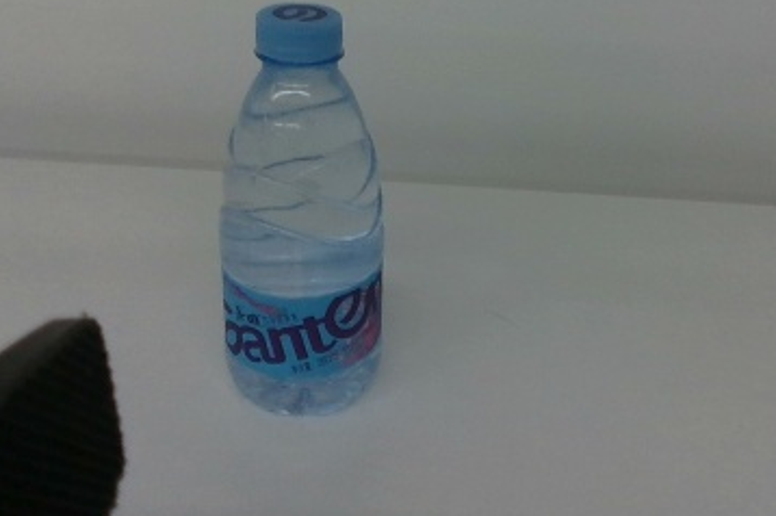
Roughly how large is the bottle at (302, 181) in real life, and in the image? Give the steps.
Actual size ≈ 16.4 cm
Edge pixels: (302, 5), (302, 413)
Size in pixels = 413 − 5 = 408 px
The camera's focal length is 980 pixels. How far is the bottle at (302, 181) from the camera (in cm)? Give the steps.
Distance from the camera = focal length × actual size ÷ size in pixels = 980 × 16.4 ÷ 408 = 39.4 cm
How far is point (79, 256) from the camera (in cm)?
49.9
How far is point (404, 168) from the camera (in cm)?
66.2
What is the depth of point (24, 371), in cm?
10.0
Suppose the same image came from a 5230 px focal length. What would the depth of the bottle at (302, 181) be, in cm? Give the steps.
Distance from the camera = focal length × actual size ÷ size in pixels = 5230 × 16.4 ÷ 408 = 210.2 cm
